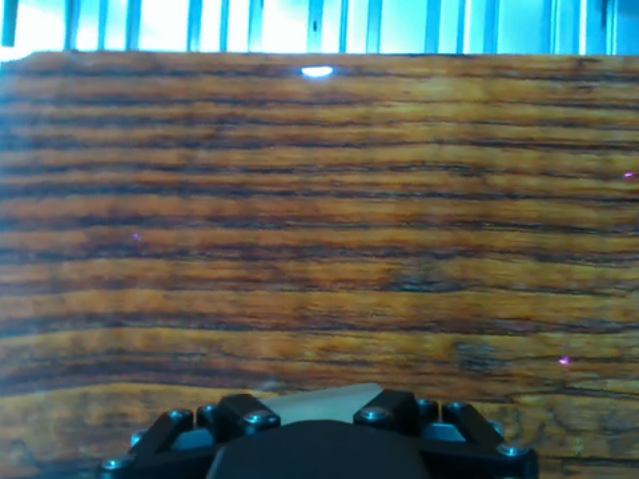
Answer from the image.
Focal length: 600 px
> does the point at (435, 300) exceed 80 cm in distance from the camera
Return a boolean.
False
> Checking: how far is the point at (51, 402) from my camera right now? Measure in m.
0.392
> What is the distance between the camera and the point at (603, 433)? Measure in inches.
15.5
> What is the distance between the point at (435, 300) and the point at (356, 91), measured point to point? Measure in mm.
150
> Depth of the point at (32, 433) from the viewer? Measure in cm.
39.1
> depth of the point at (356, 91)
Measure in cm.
40.4
